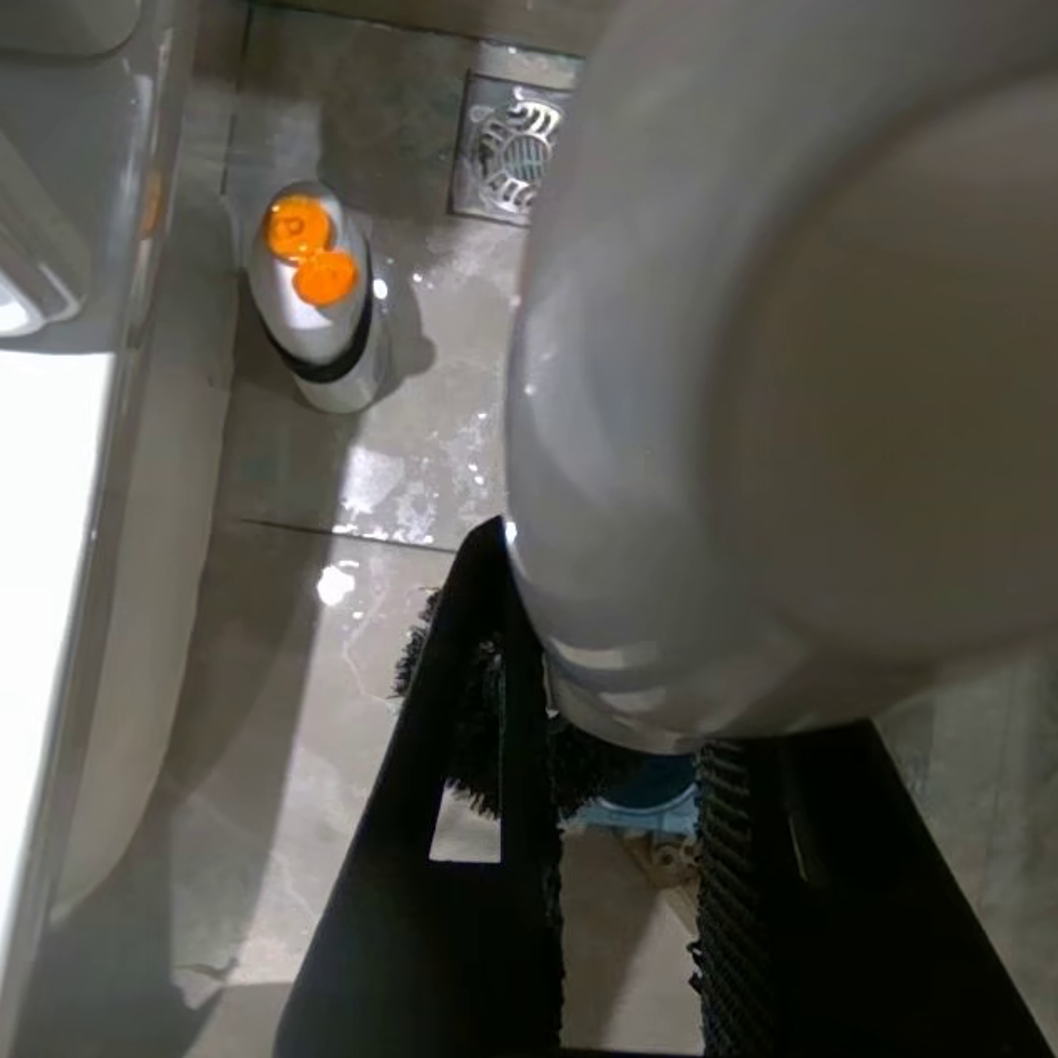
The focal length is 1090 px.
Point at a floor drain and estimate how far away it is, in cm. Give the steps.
Location: (509, 110)
Edges: (492, 218), (518, 83)
Apparent size = √((518 − 492)² + (218 − 83)²) = 137 px
Actual size ≈ 10.0 cm
Depth = focal length × actual size ÷ apparent size = 1090 × 10.0 ÷ 137 = 79.6 cm
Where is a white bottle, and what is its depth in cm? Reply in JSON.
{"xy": [309, 252], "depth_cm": 50.1}
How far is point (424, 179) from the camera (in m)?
0.776
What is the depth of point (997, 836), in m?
0.792
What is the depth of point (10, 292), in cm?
28.4
